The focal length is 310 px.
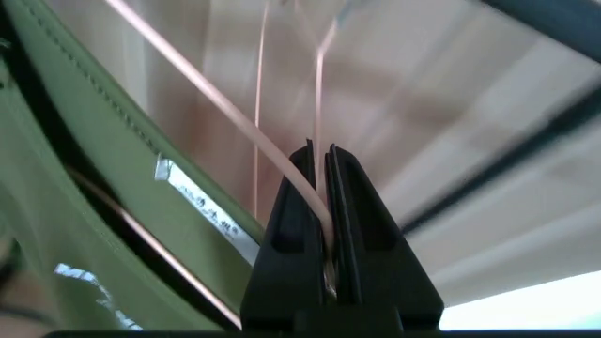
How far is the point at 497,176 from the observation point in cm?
64.7

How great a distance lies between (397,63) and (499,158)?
32.6 cm

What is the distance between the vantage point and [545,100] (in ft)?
1.587

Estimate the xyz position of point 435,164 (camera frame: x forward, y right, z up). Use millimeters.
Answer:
(634, 285, 11)

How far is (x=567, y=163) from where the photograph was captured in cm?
60.3

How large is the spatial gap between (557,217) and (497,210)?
0.122 metres

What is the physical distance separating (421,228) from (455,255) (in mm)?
211

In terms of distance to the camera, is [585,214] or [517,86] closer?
[517,86]

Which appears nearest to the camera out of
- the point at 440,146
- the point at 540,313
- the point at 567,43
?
the point at 567,43

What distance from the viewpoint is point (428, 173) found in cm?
65.7

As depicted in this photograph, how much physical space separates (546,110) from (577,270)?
1.645 feet

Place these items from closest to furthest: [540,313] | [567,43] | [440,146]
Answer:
[567,43]
[440,146]
[540,313]

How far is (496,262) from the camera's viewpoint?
884 mm

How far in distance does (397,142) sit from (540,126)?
0.793 feet

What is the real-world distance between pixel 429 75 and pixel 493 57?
8.6 centimetres

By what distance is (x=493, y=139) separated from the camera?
1.841ft

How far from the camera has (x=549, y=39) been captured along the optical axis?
401 millimetres

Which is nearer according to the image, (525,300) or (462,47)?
(462,47)

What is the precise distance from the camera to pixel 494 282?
89.1 cm

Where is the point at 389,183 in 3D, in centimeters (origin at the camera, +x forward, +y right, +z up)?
(70.3, 20.8, -3.1)

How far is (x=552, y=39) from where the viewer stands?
0.401 metres

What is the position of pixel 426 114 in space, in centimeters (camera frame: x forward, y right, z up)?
(52.0, 21.9, 9.6)
